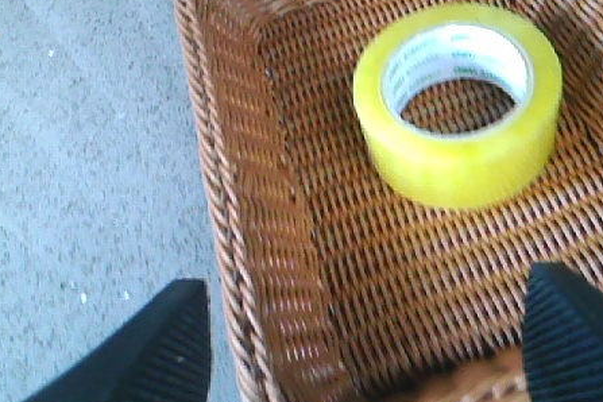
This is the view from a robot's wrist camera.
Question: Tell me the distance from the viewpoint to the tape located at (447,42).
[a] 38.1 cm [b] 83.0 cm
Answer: [a]

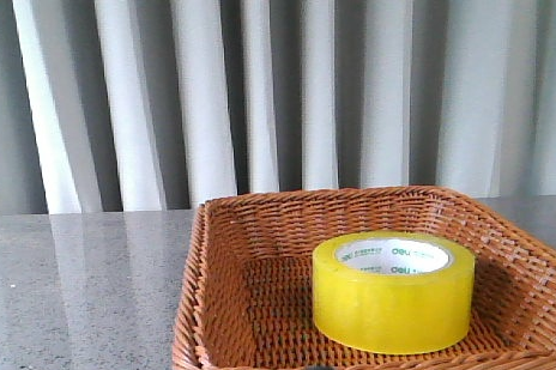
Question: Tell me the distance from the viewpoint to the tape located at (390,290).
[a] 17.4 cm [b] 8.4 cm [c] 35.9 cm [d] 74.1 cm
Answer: [c]

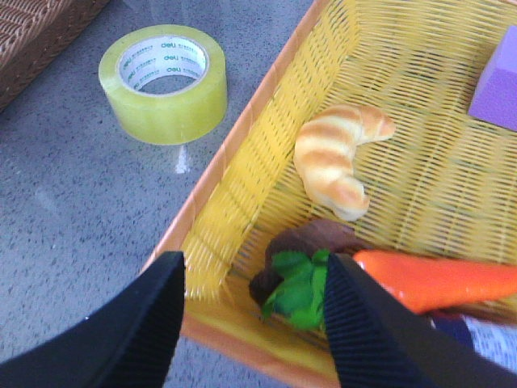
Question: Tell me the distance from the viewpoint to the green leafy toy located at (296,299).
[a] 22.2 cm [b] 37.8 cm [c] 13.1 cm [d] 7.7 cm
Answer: [a]

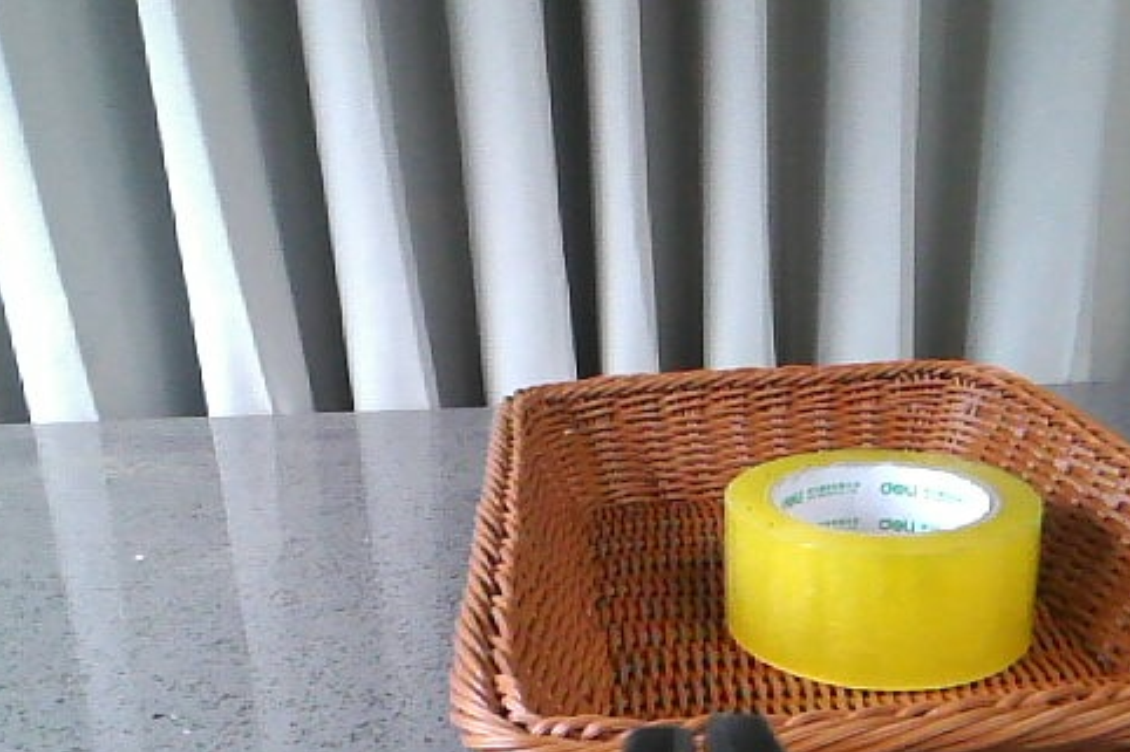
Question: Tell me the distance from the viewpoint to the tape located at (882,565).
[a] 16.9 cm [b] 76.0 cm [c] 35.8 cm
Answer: [c]

